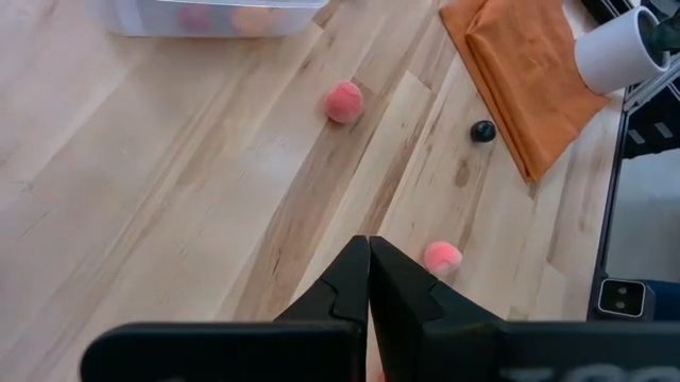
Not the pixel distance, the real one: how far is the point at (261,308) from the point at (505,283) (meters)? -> Straight line: 0.262 meters.
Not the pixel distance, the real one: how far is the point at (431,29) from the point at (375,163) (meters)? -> Straight line: 0.177 meters.
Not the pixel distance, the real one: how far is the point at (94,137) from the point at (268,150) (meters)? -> Straight line: 0.113 meters.
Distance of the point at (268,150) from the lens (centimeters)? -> The camera is 26.9 centimeters from the point at (268,150).
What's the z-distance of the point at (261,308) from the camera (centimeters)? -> It's roughly 25.0 centimeters from the lens.
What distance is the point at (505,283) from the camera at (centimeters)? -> 36.8 centimeters.
